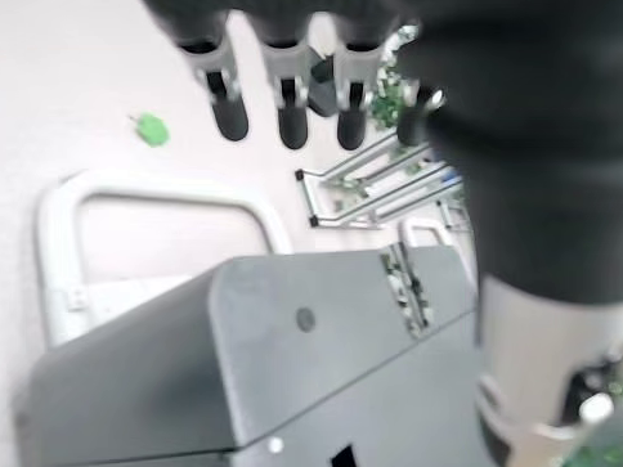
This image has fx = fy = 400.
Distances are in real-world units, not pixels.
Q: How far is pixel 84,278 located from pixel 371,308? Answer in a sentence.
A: The distance is about 0.454 meters.
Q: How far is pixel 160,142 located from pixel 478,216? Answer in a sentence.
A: The distance is about 0.916 meters.
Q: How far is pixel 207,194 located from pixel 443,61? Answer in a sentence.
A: The distance is about 0.876 meters.
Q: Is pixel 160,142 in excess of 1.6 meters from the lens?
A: No.
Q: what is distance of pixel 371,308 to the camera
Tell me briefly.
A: Roughly 0.451 meters.
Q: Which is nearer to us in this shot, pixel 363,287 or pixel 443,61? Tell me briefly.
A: Pixel 443,61, by the look of it.
